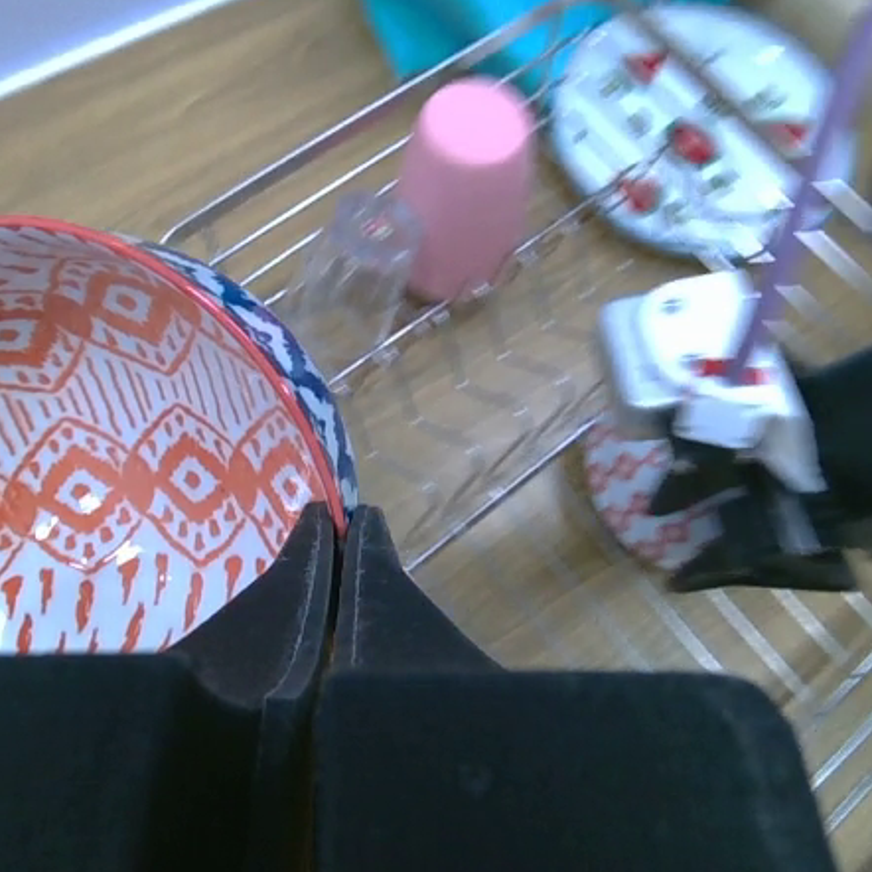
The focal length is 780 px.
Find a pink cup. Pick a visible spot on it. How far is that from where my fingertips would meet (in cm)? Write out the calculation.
Where the fingertips would meet: pixel (346, 523), depth ≈ 14.9 cm
Pink cup: pixel (464, 184), depth ≈ 37.6 cm
Forward = object depth − fingertip depth = 37.6 − 14.9 = 22.7 cm
Right of the fingertips ≈ 4.8 cm
Down from the fingertips ≈ -13.6 cm
Distance = √(forward² + right² + down²) = √(22.7² + 4.8² + (-13.6)²) = 26.9 cm
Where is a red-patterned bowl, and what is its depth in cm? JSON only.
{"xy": [83, 456], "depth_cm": 19.0}
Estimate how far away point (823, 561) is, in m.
0.276
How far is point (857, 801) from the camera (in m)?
0.407
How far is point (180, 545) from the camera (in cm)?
18.7
